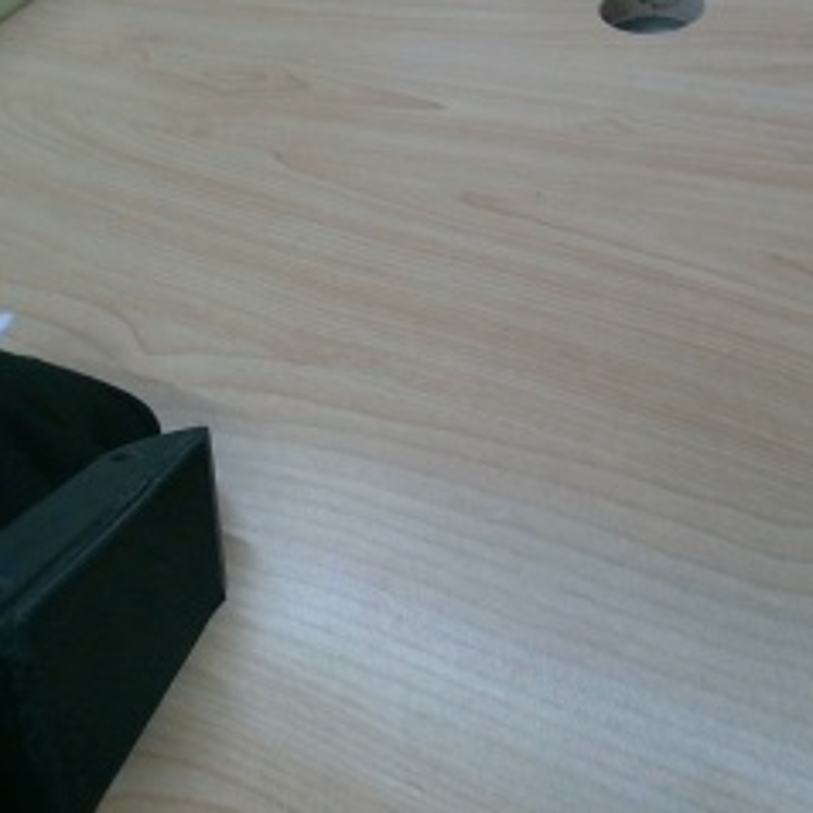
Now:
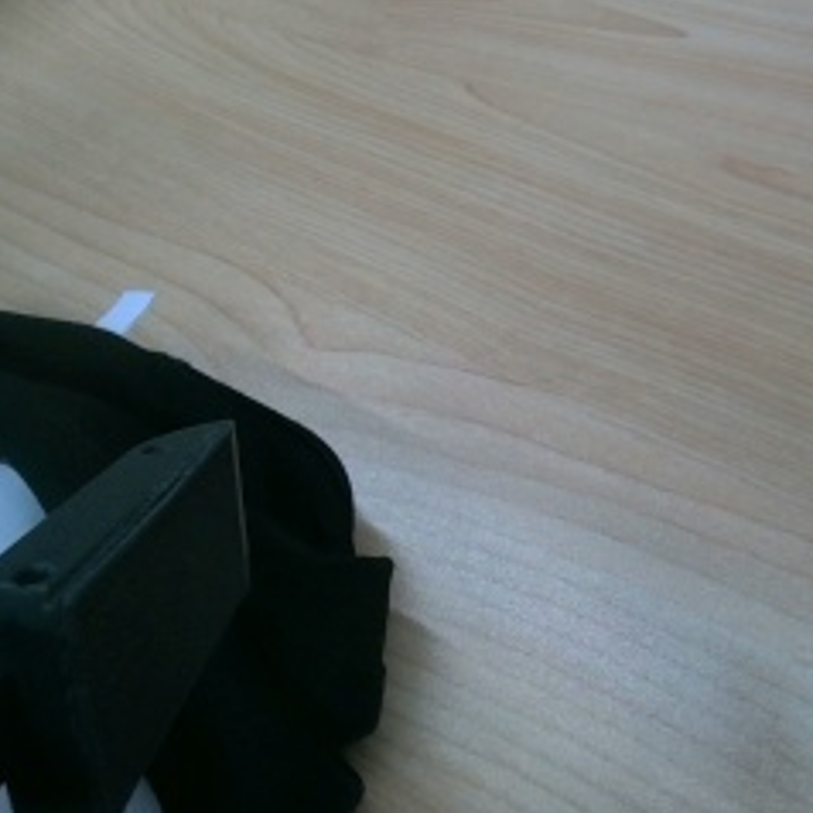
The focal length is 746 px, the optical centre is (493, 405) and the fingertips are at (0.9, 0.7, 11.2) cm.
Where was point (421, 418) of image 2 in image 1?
[230, 393]
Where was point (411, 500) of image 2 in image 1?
[221, 450]
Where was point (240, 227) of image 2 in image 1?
[92, 272]
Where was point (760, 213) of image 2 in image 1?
[485, 229]
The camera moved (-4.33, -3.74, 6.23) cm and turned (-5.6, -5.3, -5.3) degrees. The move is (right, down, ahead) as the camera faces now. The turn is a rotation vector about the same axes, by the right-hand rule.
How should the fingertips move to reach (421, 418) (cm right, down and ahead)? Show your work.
In image 1: (230, 393)
Lens distortion: small
Without the rotation = (230, 393) rotated by (5.6, 5.3, 5.3) degrees = (309, 300)
Shift in y = 300 - 418 = -118 px
Pixels from centre = 300 - 405 = -105 px
Depth = (focal length * move down - pixels from centre * move ahead) / shift = (746 * (-3.74) - (-105) * 6.23) / (-118) = (-2790.04 - (-654.15)) / (-118) = -2135.89 / (-118) = 18.1 cm
Right of the camera = (x - centre x) * depth / focal length = (421 - 493) * 18.1 / 746 = -1.7 cm
Down from the camera = (y - centre y) * depth / focal length = (418 - 405) * 18.1 / 746 = 0.3 cm
Offset = (right, down, depth) - fingertips = (-1.7, 0.3, 18.1) - (0.9, 0.7, 11.2) = (-2.6, -0.4, 6.9) cm
Between the fingers? no
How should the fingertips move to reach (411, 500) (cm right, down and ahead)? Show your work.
In image 1: (221, 450)
Lens distortion: small
Without the rotation = (221, 450) rotated by (5.6, 5.3, 5.3) degrees = (297, 355)
Shift in y = 355 - 500 = -145 px
Pixels from centre = 355 - 405 = -50 px
Depth = (focal length * move down - pixels from centre * move ahead) / shift = (746 * (-3.74) - (-50) * 6.23) / (-145) = (-2790.04 - (-311.5)) / (-145) = -2478.54 / (-145) = 17.1 cm
Right of the camera = (x - centre x) * depth / focal length = (411 - 493) * 17.1 / 746 = -1.9 cm
Down from the camera = (y - centre y) * depth / focal length = (500 - 405) * 17.1 / 746 = 2.2 cm
Offset = (right, down, depth) - fingertips = (-1.9, 2.2, 17.1) - (0.9, 0.7, 11.2) = (-2.8, 1.5, 5.9) cm
Between the fingers? no
